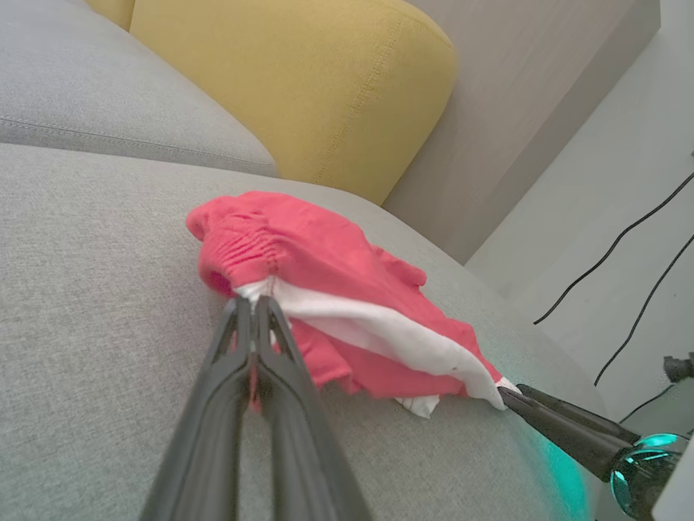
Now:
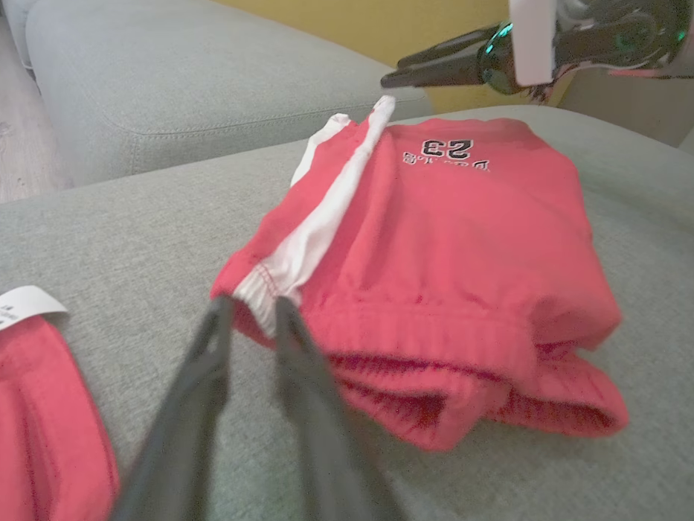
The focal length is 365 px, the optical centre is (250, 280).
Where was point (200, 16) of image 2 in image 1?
[100, 37]
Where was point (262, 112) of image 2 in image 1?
[106, 128]
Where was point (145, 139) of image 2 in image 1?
out of view
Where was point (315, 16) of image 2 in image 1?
[210, 75]
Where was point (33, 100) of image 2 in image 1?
out of view
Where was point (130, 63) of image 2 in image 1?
out of view
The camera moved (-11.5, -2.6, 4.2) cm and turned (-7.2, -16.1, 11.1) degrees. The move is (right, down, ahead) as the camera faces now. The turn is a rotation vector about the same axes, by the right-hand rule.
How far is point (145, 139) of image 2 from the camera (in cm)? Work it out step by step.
Match in image 1: out of view, so can't triangulate
Estimated depth ≈ 41.3 cm
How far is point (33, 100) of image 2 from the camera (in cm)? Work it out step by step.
Match in image 1: out of view, so can't triangulate
Estimated depth ≈ 131.4 cm
